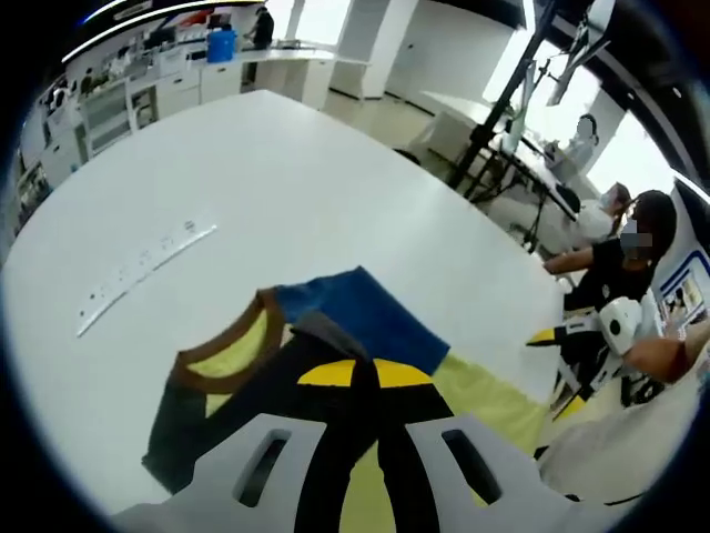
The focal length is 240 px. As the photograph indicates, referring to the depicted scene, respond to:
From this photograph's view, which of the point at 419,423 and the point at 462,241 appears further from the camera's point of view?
the point at 462,241

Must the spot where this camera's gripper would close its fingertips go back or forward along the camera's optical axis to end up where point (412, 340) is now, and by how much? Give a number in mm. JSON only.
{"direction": "forward", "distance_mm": 125}

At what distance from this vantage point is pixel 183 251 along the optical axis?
247 mm

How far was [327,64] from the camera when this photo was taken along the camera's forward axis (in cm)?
198.5

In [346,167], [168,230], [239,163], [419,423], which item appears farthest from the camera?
[346,167]

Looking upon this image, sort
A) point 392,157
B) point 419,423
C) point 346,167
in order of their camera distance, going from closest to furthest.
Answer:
point 419,423
point 346,167
point 392,157

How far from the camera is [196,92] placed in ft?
3.86

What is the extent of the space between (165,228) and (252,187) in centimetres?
16.0

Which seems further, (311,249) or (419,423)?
(311,249)

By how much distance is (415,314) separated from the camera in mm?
286

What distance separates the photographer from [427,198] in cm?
44.8

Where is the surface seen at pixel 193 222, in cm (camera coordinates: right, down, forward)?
(-24.9, -5.7, 27.6)

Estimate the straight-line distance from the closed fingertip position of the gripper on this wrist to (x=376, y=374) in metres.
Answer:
0.03

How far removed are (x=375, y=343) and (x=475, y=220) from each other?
0.35 m

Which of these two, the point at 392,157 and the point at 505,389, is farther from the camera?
the point at 392,157

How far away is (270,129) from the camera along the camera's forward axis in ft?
1.56

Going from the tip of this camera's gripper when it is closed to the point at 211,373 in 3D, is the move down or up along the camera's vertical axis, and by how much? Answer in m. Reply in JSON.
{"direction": "down", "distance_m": 0.060}

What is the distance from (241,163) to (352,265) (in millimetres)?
298

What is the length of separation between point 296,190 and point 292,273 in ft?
0.53

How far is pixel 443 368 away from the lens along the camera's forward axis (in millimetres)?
249

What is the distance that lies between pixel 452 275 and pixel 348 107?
3.33 meters

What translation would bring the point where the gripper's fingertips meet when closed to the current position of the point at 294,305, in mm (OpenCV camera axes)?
(-73, -3, 122)

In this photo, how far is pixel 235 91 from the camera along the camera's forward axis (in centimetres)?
147.3

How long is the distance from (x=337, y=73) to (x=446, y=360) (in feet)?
13.80

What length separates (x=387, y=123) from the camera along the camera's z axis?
2.68 meters

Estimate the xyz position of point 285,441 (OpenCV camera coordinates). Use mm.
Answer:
(-24, 56, 54)

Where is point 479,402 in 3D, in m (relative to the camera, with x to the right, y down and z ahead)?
(0.143, 0.174, 0.228)
